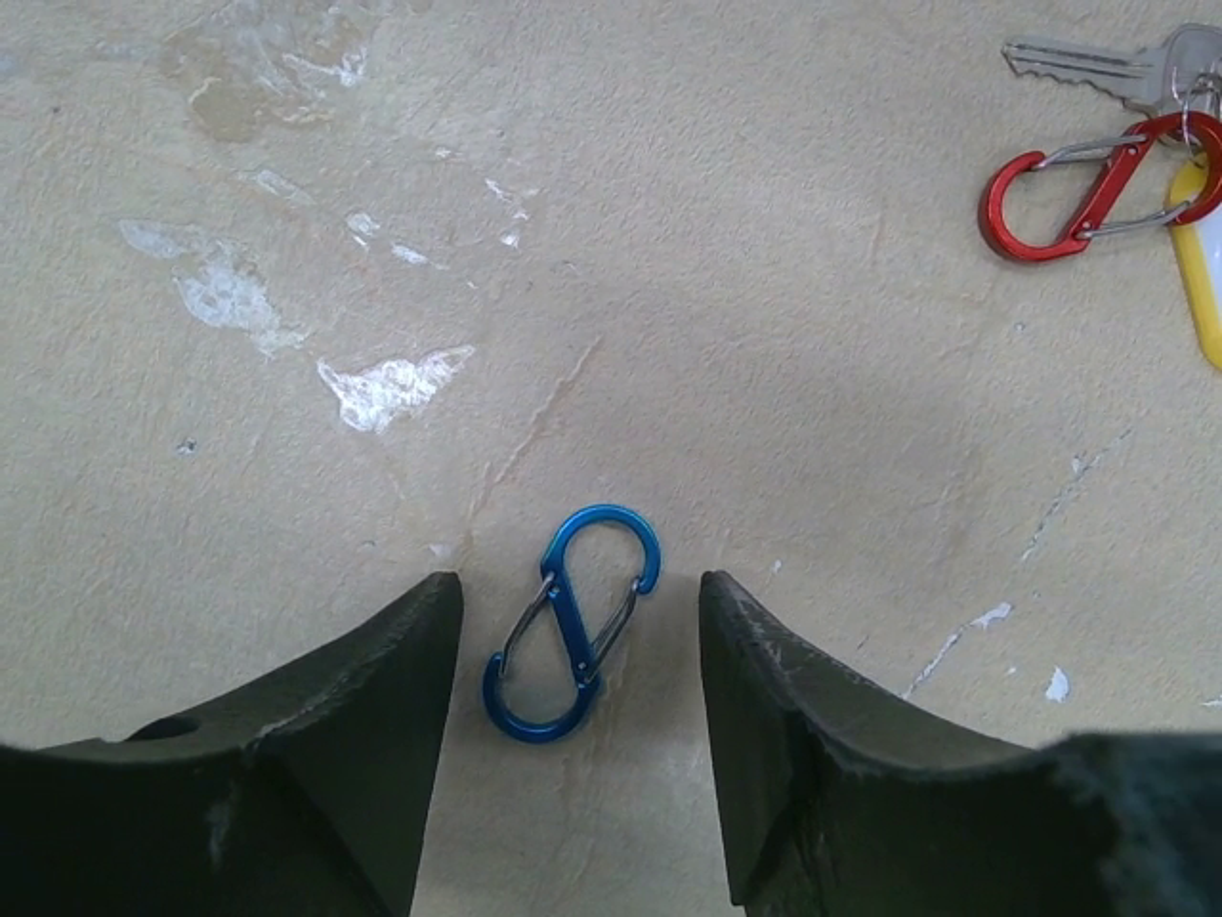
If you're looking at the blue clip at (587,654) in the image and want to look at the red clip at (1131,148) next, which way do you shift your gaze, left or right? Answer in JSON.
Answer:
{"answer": "right"}
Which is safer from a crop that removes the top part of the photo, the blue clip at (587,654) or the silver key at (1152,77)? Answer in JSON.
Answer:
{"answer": "the blue clip"}
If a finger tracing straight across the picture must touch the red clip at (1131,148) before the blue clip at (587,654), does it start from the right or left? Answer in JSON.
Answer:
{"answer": "right"}
